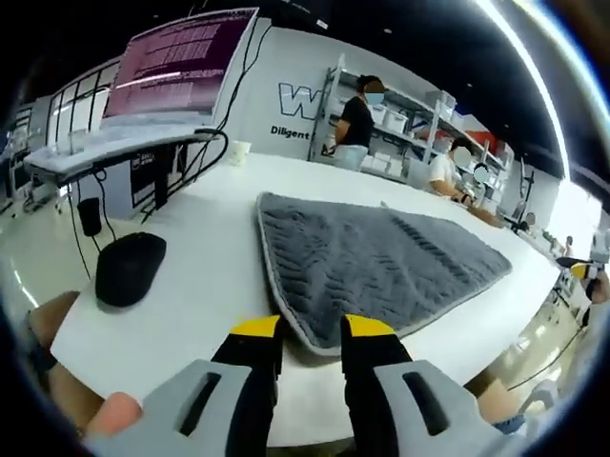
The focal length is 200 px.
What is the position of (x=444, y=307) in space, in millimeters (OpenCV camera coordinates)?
(170, 99, 197)

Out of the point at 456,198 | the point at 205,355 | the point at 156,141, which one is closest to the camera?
the point at 205,355

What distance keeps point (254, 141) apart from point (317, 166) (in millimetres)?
1864

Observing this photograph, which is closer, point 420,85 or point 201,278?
point 201,278

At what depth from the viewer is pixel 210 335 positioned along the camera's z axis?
123 millimetres

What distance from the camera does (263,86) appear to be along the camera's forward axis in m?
2.159

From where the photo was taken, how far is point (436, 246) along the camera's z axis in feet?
1.113

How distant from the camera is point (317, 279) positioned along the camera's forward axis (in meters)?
0.204

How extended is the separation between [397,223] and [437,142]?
326.2 centimetres

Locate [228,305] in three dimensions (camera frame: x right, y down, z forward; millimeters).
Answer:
(-70, 66, 156)

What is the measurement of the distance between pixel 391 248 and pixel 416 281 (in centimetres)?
8.3

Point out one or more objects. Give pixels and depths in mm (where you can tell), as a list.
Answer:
- paper cup [238, 152]: 631 mm
- tilted monitor [181, 62]
- grey quilted towel [372, 257]: 268 mm
- black mouse [131, 269]
- white table [200, 248]: 216 mm

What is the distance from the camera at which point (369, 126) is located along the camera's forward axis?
5.019 feet

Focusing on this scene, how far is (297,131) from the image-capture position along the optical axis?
2.566 m

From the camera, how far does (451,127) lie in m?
2.305

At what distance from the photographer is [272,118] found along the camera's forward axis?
2.409 metres

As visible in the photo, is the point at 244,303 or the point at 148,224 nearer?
the point at 244,303

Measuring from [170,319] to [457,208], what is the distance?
1513mm
